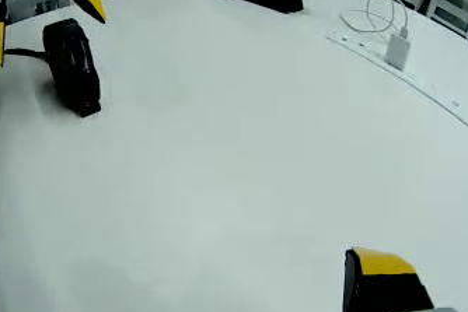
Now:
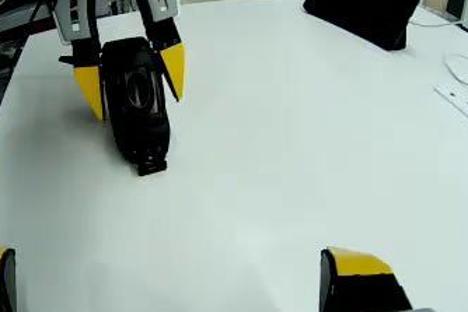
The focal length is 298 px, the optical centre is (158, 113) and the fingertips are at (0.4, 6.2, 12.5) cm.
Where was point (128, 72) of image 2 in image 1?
[64, 42]
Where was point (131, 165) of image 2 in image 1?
[74, 120]
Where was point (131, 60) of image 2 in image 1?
[67, 36]
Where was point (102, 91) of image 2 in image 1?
[48, 64]
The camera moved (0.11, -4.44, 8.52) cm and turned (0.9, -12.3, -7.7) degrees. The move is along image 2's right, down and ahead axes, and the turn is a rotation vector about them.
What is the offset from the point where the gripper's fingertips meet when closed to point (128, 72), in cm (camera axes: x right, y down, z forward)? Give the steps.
In image 1: (64, 42)
Lens distortion: too large to triangulate
Estimated depth ≈ 21.5 cm
Right of the camera = (x − centre x) × depth / focal length = (128 − 158) × 21.5 / 298 = -2.2 cm
Down from the camera = (y − centre y) × depth / focal length = (72 − 113) × 21.5 / 298 = -3.0 cm
Offset = (right, down, depth) − fingertips = (-2.2, -3.0, 21.5) − (0.4, 6.2, 12.5) = (-2.6, -9.2, 9.0) cm
Would the fingertips close on that exact spot? no
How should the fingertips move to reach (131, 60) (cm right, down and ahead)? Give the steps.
In image 1: (67, 36)
Lens distortion: too large to triangulate
Estimated depth ≈ 21.7 cm
Right of the camera = (x − centre x) × depth / focal length = (131 − 158) × 21.7 / 298 = -2.0 cm
Down from the camera = (y − centre y) × depth / focal length = (60 − 113) × 21.7 / 298 = -3.9 cm
Offset = (right, down, depth) − fingertips = (-2.0, -3.9, 21.7) − (0.4, 6.2, 12.5) = (-2.4, -10.1, 9.2) cm
Would the fingertips close on that exact spot? no
